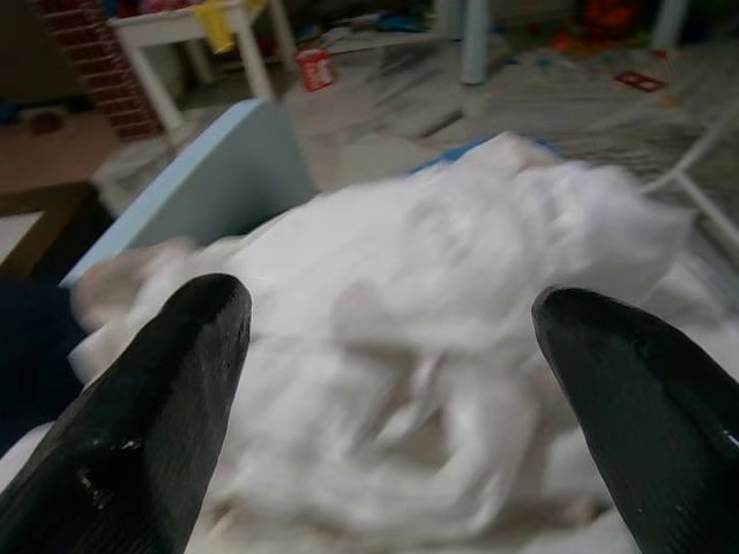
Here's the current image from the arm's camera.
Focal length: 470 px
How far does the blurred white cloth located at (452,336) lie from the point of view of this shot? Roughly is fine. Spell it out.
one hundred forty-six millimetres
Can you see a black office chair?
no
